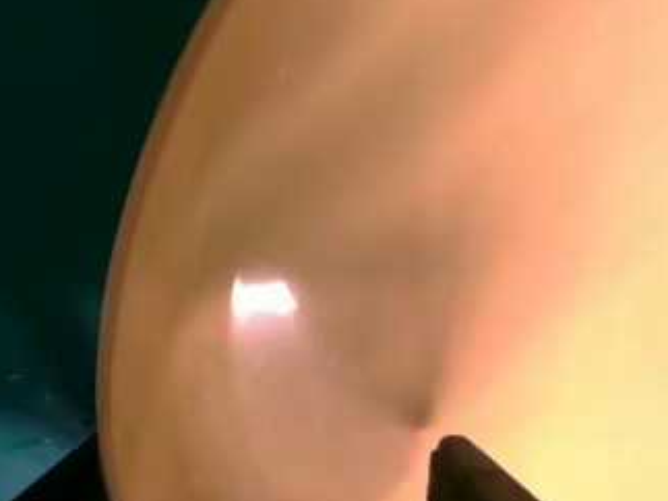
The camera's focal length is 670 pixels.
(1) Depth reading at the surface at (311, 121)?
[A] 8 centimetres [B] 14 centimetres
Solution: A
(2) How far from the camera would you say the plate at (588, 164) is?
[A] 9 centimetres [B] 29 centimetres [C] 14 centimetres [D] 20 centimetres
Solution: A
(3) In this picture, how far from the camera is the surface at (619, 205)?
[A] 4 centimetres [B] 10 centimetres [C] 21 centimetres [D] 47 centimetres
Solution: B
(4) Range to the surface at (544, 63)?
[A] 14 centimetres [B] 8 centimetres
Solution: B
